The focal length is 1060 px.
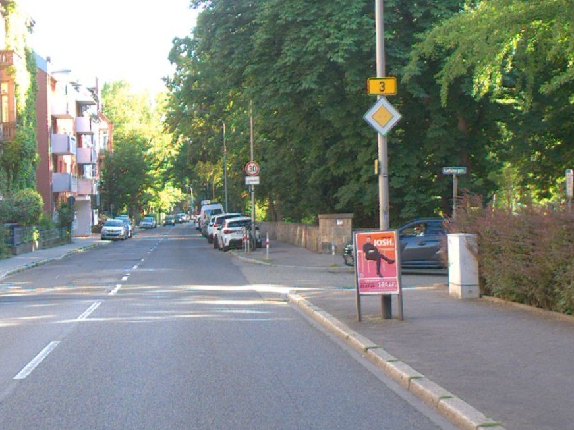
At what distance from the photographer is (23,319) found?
16666mm

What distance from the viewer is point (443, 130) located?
39930 millimetres

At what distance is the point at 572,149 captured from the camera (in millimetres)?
53842

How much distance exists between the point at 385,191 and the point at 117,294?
818 inches

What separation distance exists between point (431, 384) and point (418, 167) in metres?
36.9

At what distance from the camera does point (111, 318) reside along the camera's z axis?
16.3 m

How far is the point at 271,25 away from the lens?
1547 inches

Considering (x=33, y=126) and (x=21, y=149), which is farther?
(x=33, y=126)

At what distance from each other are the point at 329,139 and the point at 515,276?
90.7 feet

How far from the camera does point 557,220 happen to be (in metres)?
14.2

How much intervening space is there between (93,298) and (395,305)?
6454mm

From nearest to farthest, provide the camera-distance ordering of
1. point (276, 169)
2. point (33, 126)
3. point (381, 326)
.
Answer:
point (381, 326) < point (276, 169) < point (33, 126)

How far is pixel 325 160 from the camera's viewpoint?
4905cm

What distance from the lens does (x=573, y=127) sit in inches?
2070

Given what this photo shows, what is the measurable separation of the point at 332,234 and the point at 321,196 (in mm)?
9255

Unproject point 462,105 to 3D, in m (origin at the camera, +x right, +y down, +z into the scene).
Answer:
(6.86, -4.10, 42.52)

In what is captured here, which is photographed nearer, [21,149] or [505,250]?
[505,250]

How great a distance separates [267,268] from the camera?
110 feet

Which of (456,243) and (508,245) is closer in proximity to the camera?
(508,245)

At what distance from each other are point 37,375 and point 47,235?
48.5 metres

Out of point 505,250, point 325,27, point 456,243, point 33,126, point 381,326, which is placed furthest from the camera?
point 33,126

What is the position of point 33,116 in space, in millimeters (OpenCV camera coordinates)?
(-16525, -6171, 68562)

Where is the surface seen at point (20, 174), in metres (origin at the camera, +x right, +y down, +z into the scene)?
(-15.08, -2.16, 59.30)
